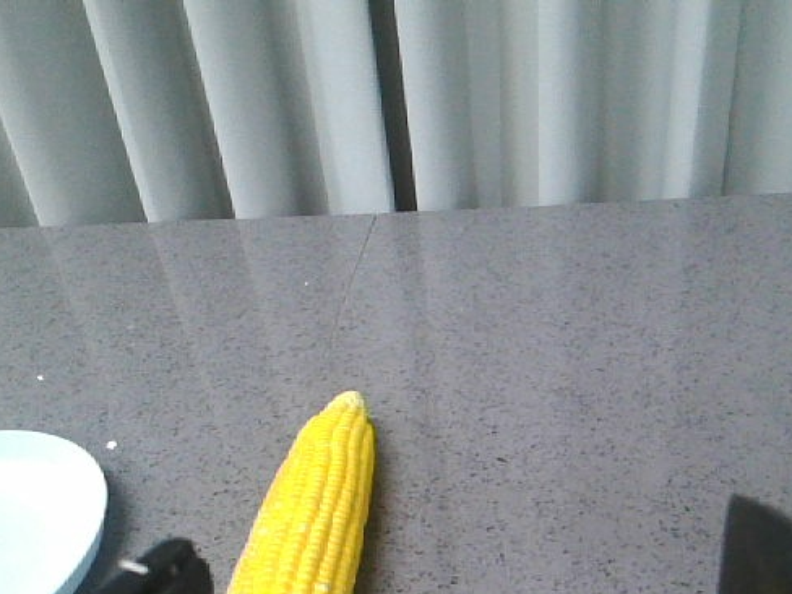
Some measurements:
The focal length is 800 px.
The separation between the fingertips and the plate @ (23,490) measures 15.8 in.
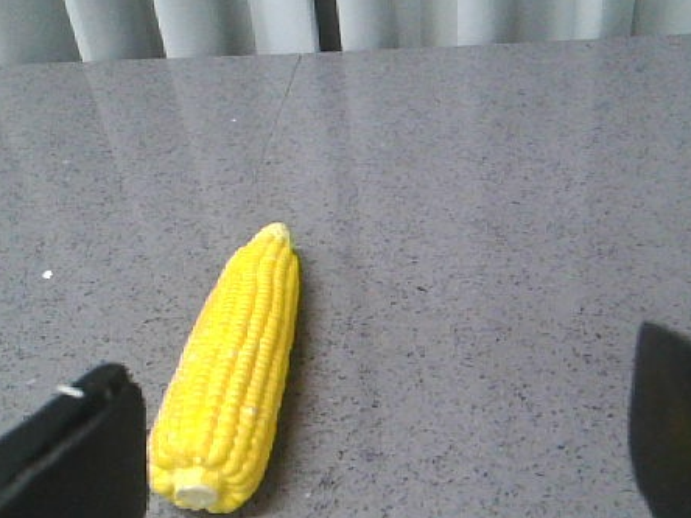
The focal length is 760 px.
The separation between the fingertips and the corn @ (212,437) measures 8.4 in.
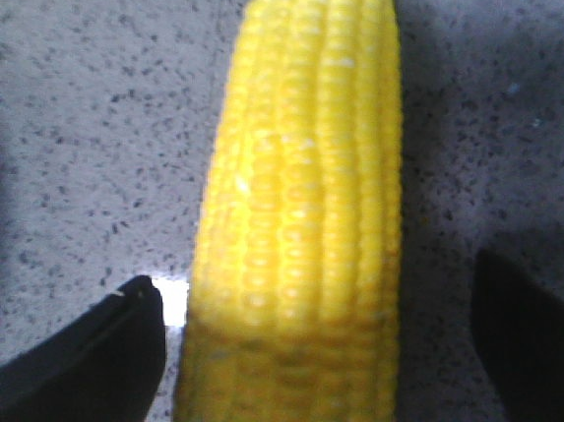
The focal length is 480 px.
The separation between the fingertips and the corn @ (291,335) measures 0.9 in.
